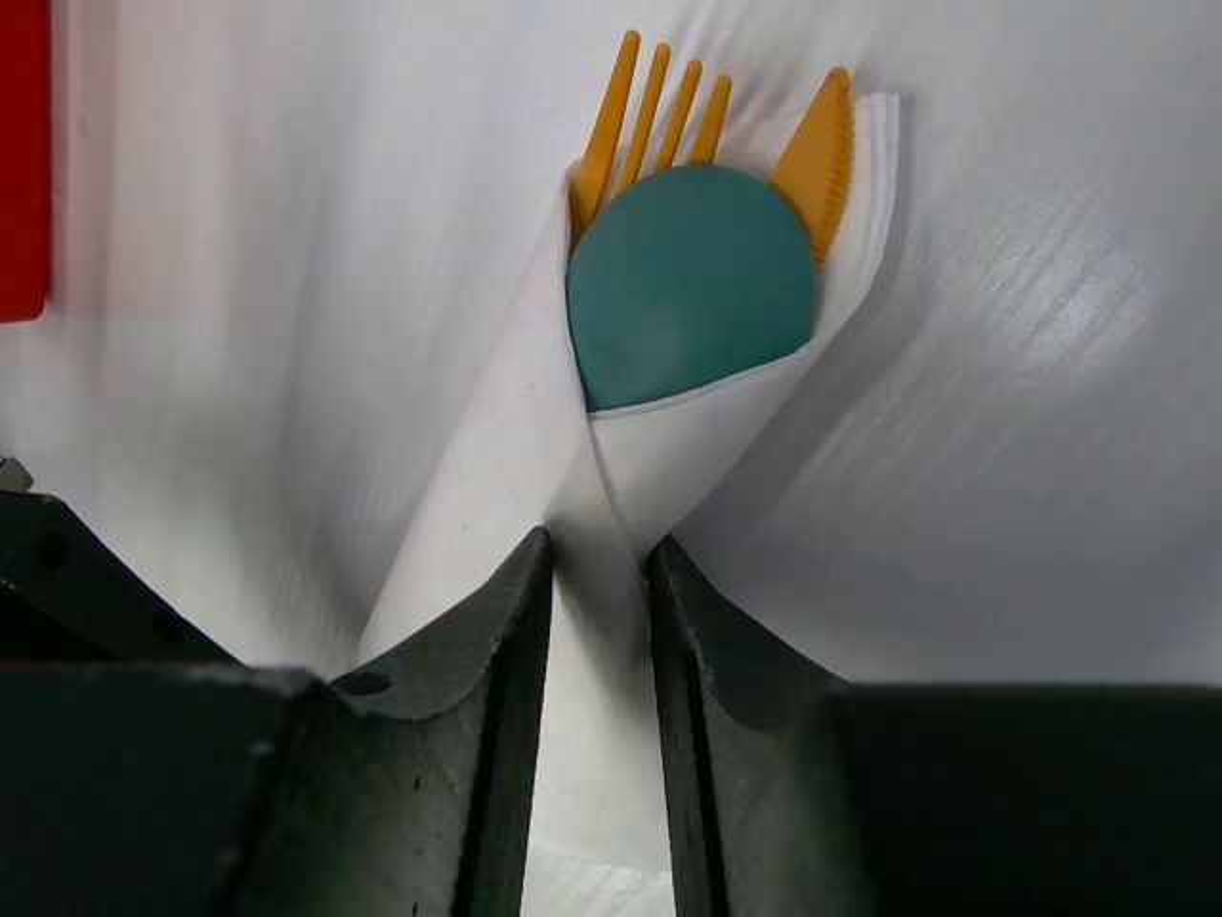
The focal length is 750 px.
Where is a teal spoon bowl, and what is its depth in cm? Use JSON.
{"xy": [694, 291], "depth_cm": 11.2}
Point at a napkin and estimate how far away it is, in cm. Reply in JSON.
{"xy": [613, 478], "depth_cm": 12.8}
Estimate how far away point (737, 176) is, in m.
0.110
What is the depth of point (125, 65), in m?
0.239
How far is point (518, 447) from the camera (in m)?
0.141
